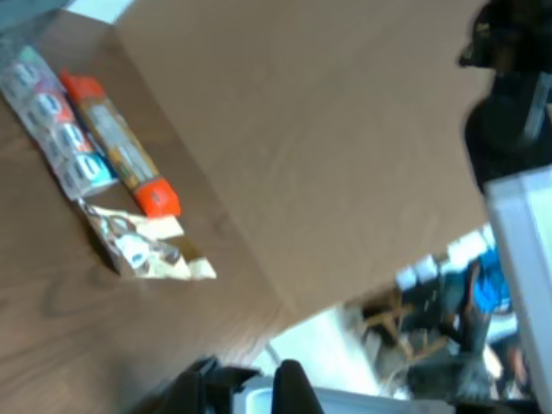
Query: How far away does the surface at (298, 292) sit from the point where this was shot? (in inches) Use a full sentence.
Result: Looking through the camera, the surface at (298, 292) is about 40.8in away.
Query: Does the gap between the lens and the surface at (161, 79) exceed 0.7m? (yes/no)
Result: yes
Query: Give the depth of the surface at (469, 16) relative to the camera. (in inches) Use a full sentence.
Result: Along the camera's viewing axis, the surface at (469, 16) is 34.0in out.
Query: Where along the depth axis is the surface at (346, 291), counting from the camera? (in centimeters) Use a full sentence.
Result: In camera coordinates, the surface at (346, 291) has a depth of 100.3cm.
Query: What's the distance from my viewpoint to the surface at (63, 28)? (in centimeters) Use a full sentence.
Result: Looking through the camera, the surface at (63, 28) is about 89.6cm away.
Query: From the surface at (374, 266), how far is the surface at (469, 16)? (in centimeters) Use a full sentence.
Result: The segment joining the surface at (374, 266) and the surface at (469, 16) has a length of 47.6cm.
